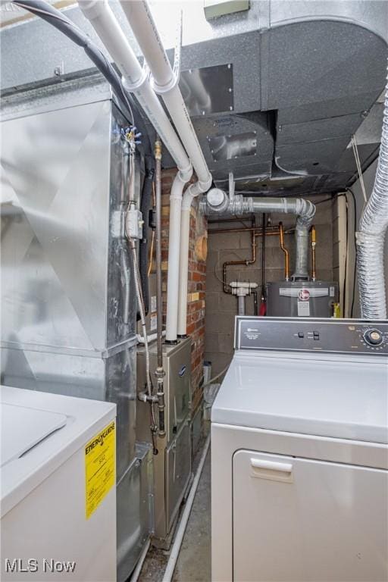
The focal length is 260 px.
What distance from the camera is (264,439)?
0.76 m

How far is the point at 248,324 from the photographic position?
1399mm

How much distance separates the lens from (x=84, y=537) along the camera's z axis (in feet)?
2.36

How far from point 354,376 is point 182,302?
3.32ft

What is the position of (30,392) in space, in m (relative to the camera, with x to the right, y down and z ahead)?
(-0.60, 0.37, 0.95)

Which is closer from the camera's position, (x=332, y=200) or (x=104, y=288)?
(x=104, y=288)

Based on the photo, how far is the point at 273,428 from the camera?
0.75m

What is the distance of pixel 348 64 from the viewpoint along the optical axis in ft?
3.37

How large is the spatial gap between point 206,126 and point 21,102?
0.92 metres

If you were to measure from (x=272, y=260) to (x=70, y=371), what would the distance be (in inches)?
83.8

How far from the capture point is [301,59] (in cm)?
101

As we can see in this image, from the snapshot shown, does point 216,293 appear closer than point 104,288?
No

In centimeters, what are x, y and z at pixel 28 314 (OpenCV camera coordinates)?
(-75, 11, 118)

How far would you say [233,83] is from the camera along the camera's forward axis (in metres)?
1.14

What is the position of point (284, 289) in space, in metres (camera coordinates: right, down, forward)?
(0.70, -0.01, 2.00)

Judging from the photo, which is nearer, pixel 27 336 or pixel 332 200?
pixel 27 336

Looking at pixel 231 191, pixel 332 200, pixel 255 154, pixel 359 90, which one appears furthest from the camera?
pixel 332 200

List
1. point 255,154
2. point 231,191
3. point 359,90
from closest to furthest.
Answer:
point 359,90
point 255,154
point 231,191

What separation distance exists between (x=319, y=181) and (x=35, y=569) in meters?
2.64

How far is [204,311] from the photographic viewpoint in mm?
2734

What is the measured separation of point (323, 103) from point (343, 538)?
66.5 inches

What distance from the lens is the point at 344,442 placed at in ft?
2.31

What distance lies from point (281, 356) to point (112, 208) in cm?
104
